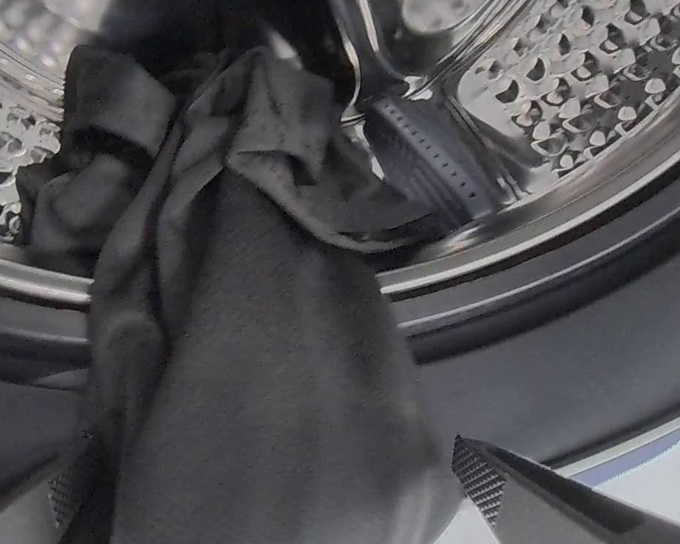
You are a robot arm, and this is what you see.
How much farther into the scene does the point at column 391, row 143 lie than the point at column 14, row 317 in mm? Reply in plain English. The range offset of the point at column 391, row 143 beyond the point at column 14, row 317 is 194 millimeters.
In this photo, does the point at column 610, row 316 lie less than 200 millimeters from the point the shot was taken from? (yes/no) yes
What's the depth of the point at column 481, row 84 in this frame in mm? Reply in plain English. The image puts the point at column 481, row 84 at a depth of 292 millimeters.
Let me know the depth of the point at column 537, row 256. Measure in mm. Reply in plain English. The point at column 537, row 256 lies at roughly 133 millimeters from the camera.
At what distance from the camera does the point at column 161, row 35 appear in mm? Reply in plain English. The estimated depth of the point at column 161, row 35 from the camera is 234 millimeters.
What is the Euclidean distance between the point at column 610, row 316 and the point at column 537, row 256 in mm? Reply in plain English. The distance separating the point at column 610, row 316 and the point at column 537, row 256 is roughly 34 millimeters.
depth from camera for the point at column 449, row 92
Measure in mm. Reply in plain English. The camera is separated from the point at column 449, row 92 by 313 millimeters.
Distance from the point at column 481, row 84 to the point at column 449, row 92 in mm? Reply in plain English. A string stretched from the point at column 449, row 92 to the point at column 481, row 84 would measure 31 millimeters.
